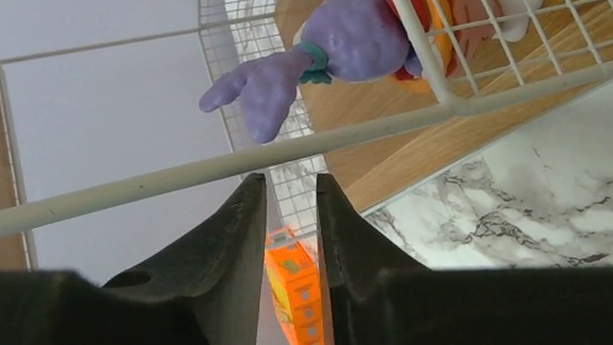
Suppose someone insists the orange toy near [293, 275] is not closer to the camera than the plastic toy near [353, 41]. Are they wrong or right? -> right
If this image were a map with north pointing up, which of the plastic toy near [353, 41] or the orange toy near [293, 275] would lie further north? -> the plastic toy
